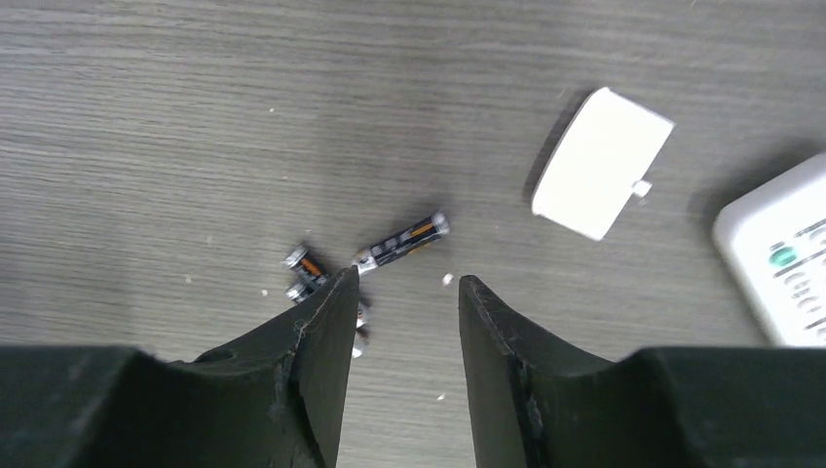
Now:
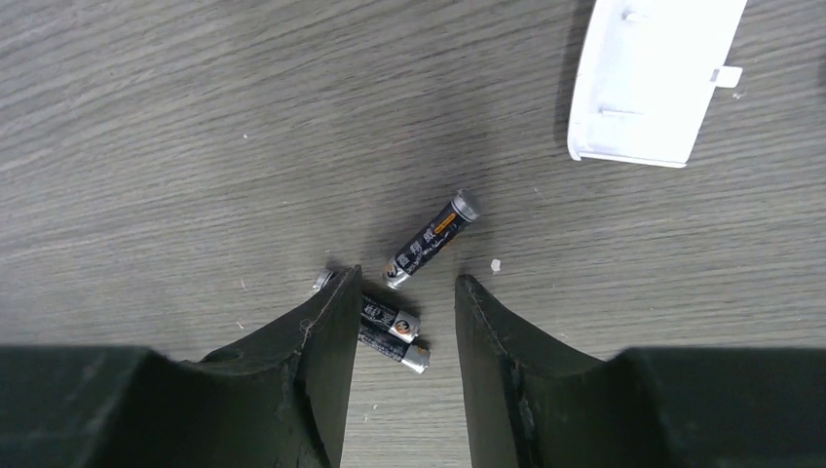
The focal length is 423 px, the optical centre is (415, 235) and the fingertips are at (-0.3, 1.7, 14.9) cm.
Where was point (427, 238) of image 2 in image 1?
[403, 238]
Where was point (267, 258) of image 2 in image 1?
[245, 222]
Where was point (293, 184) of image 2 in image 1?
[299, 165]
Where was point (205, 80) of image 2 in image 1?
[253, 51]
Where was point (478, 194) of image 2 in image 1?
[453, 218]
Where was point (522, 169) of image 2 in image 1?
[492, 209]
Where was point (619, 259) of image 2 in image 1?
[539, 297]
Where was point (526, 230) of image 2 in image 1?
[479, 256]
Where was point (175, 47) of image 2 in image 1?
[237, 14]
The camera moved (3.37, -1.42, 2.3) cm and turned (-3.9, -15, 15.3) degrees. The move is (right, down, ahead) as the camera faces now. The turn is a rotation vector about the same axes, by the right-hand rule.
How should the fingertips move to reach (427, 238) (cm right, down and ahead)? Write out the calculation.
Match in image 1: (403, 238)
Lens distortion: small
Corrected for the turn = (403, 238) rotated by (3.9, 15, -15.3) degrees = (512, 197)
Shift in x = 512 - 427 = 85 px
Pixels from centre = 512 - 415 = 97 px
Depth = (focal length * move right - pixels from centre * move ahead) / shift = (423 * 3.37 - 97 * 2.3) / 85 = (1425.51 - 223.1) / 85 = 1202.41 / 85 = 14.1 cm
Right of the camera = (x - centre x) * depth / focal length = (427 - 415) * 14.1 / 423 = 0.4 cm
Down from the camera = (y - centre y) * depth / focal length = (238 - 235) * 14.1 / 423 = 0.1 cm
Offset = (right, down, depth) - fingertips = (0.4, 0.1, 14.1) - (-0.3, 1.7, 14.9) = (0.7, -1.6, -0.8) cm
Is that point where the fingertips would close? maybe
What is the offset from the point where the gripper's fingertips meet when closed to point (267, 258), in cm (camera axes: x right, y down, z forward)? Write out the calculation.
Match in image 1: (245, 222)
Lens distortion: small
Corrected for the turn = (245, 222) rotated by (3.9, 15, -15.3) degrees = (361, 223)
Shift in x = 361 - 267 = 94 px
Pixels from centre = 361 - 415 = -54 px
Depth = (focal length * move right - pixels from centre * move ahead) / shift = (423 * 3.37 - (-54) * 2.3) / 94 = (1425.51 - (-124.2)) / 94 = 1549.71 / 94 = 16.5 cm
Right of the camera = (x - centre x) * depth / focal length = (267 - 415) * 16.5 / 423 = -5.8 cm
Down from the camera = (y - centre y) * depth / focal length = (258 - 235) * 16.5 / 423 = 0.9 cm
Offset = (right, down, depth) - fingertips = (-5.8, 0.9, 16.5) - (-0.3, 1.7, 14.9) = (-5.5, -0.8, 1.6) cm
Is that point where the fingertips would close? no
